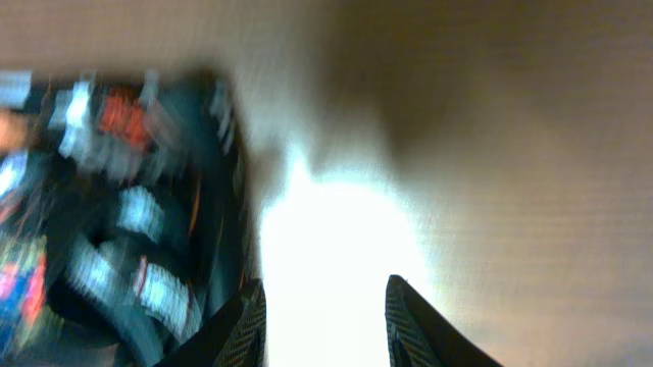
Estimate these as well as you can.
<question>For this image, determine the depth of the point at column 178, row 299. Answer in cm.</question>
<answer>12.4 centimetres</answer>
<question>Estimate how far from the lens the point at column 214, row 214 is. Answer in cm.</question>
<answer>12.4 centimetres</answer>
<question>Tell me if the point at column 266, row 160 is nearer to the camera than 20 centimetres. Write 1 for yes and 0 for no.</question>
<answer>1</answer>
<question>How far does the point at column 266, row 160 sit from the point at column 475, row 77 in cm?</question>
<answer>7.9 centimetres</answer>
